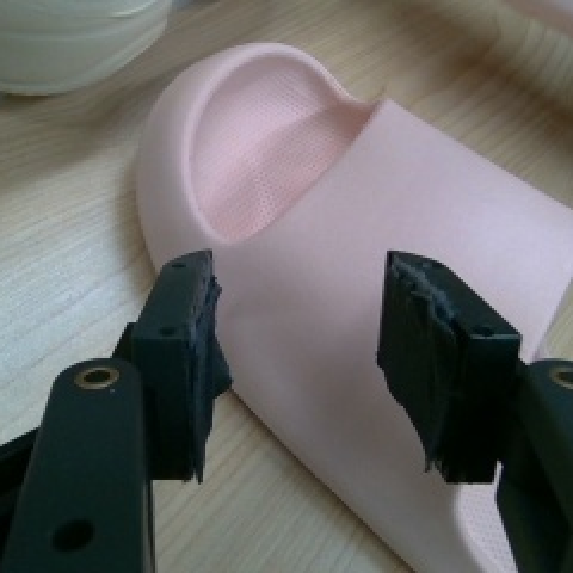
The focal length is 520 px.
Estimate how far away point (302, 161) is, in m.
0.190
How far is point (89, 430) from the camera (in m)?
0.062
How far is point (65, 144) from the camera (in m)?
0.181
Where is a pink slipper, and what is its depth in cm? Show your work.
Position in the image: (337, 201)
Endpoints: (274, 433), (450, 140)
Apparent size = √((450 − 274)² + (433 − 140)²) = 342 px
True size ≈ 10.6 cm
Depth = focal length × true size / apparent size = 520 × 10.6 / 342 = 16.1 cm
